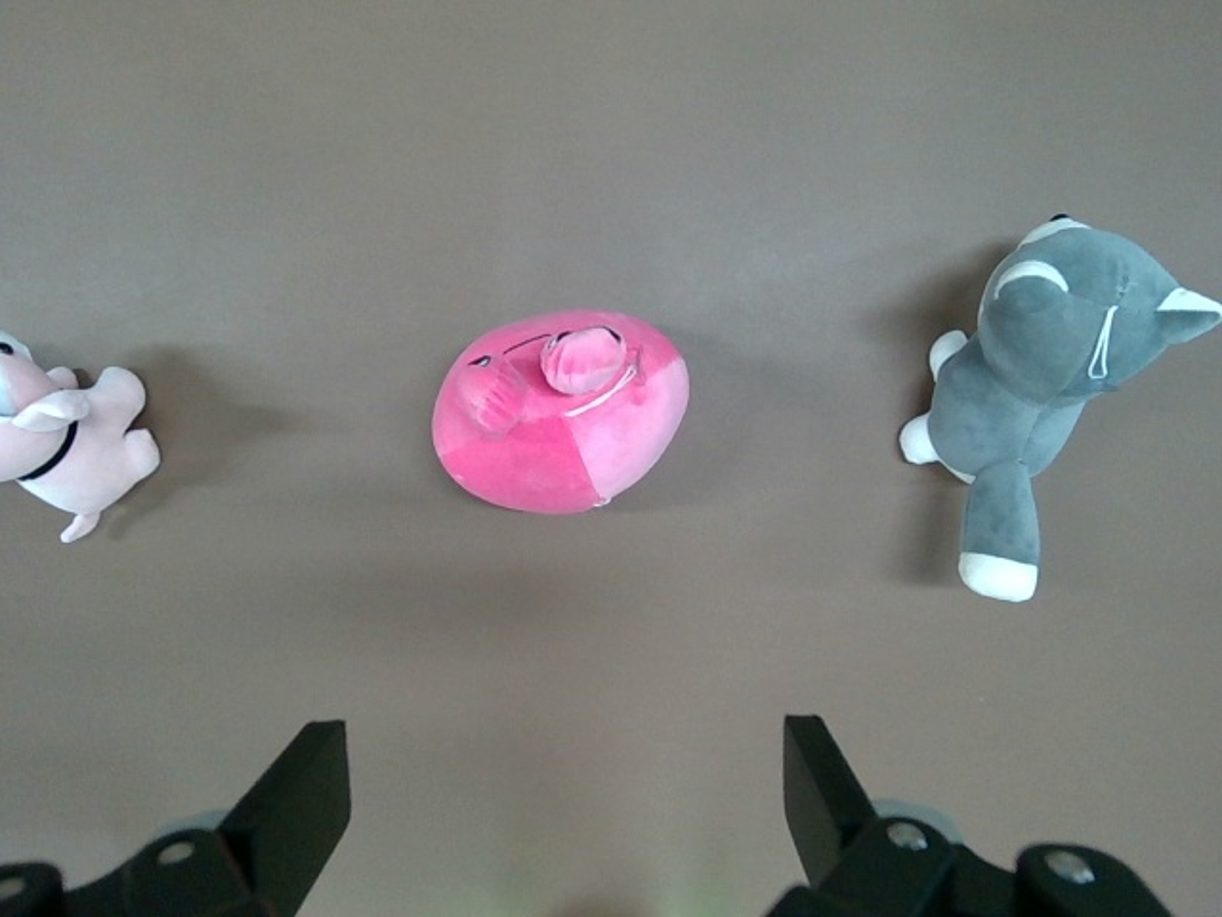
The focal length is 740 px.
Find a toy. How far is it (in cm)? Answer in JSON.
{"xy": [562, 405], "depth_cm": 46.6}
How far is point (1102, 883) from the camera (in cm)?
9.1
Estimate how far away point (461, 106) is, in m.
0.591
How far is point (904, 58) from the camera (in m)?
0.578
